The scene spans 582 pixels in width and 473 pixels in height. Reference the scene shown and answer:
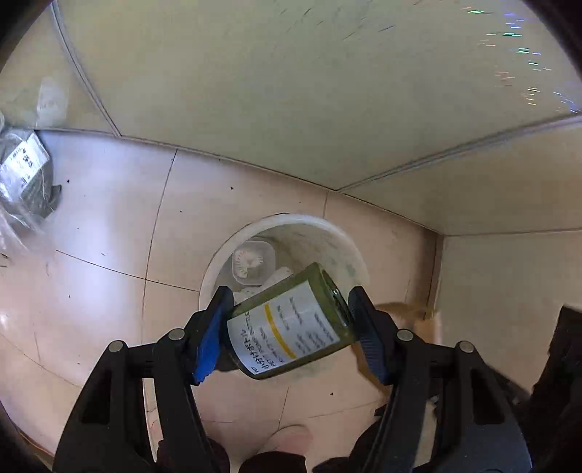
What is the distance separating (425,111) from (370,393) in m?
0.625

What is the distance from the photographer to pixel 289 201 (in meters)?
0.378

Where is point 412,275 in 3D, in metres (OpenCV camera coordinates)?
(0.290, 0.098, 0.477)

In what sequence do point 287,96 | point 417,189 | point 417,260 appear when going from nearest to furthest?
point 287,96 < point 417,189 < point 417,260

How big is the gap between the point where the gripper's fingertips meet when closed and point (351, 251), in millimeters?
120

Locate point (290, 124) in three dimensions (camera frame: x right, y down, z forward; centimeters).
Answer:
(-0.1, -10.7, 20.0)

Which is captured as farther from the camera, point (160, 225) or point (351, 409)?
point (351, 409)

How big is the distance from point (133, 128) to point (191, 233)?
0.603ft

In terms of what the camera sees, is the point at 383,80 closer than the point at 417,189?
Yes

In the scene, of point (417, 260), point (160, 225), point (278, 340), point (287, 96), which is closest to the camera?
point (278, 340)

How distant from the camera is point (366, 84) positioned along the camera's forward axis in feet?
0.411

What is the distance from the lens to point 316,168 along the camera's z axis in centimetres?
29.2

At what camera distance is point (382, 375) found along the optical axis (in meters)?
0.060

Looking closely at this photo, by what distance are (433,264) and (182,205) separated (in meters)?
0.591

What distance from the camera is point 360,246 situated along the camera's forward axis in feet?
1.401

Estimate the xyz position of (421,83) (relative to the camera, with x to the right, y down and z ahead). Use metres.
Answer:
(0.087, -0.101, 0.105)

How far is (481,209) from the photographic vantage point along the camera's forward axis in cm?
26.3

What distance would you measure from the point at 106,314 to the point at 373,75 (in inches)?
17.93

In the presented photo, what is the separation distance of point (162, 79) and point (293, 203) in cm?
28.2

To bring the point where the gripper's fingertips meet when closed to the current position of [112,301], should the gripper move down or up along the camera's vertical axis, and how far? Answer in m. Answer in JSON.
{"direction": "down", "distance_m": 0.074}

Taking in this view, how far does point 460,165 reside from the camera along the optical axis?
182mm

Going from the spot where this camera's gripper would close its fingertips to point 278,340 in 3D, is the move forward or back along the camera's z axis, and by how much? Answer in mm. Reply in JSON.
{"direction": "back", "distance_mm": 51}

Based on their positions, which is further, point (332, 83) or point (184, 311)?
point (184, 311)

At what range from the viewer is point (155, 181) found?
0.300 m

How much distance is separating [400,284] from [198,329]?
19.37 inches

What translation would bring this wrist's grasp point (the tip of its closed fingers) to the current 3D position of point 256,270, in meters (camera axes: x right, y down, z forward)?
(-0.052, 0.019, 0.202)

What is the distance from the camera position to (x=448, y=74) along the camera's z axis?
0.087 metres
